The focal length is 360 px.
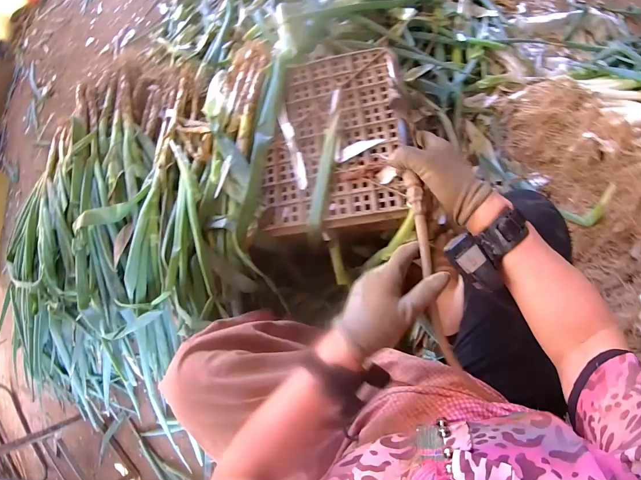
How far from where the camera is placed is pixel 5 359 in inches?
50.68

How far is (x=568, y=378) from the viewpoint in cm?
29.5

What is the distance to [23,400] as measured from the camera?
3.828 feet

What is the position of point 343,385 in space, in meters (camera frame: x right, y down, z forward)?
(0.024, 0.150, 0.345)

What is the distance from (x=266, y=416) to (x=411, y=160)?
31.2cm

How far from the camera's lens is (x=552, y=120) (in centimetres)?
72.4

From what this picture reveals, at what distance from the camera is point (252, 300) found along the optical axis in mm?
808

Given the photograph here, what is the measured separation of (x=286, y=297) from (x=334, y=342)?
52.7 cm

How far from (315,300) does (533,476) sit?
2.603 ft

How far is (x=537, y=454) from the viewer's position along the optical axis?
0.19 metres

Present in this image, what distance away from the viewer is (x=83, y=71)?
148.9 cm

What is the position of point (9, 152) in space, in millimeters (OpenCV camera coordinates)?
(-2035, -587, 1589)

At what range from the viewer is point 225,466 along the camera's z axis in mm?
308

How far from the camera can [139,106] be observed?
2.822ft

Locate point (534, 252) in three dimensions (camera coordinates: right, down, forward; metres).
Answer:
(0.219, 0.012, 0.316)

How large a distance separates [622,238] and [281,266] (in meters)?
0.81
